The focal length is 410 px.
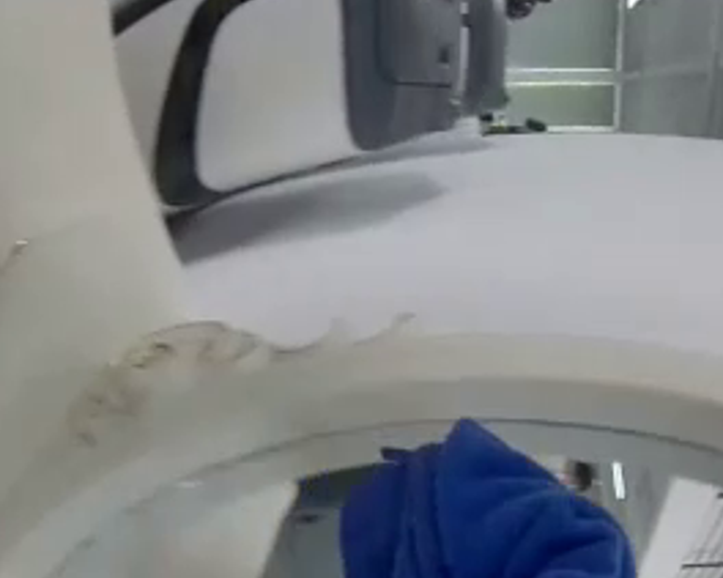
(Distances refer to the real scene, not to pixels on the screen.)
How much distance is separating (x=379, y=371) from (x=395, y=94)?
1.672 feet

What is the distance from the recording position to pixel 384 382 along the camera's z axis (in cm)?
24.4

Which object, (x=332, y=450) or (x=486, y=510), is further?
(x=332, y=450)

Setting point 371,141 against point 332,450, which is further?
point 371,141

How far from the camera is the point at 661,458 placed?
172mm

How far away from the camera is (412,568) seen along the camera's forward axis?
0.328ft

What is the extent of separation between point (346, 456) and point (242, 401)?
2.83 inches

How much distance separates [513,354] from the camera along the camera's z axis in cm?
22.8

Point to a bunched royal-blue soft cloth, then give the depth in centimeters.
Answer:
(488, 532), 9.2 centimeters

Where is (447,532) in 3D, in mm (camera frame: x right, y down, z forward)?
(19, 64, 97)

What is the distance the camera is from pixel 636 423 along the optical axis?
0.18 metres

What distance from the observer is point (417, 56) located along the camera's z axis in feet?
2.11

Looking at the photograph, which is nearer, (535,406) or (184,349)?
(535,406)

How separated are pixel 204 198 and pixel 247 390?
2.098 feet

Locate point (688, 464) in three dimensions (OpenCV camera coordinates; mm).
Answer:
(173, 90, 161)

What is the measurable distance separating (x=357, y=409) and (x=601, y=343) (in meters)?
0.15

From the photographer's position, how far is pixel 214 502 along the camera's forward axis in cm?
26.9

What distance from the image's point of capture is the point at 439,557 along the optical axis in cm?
9.6
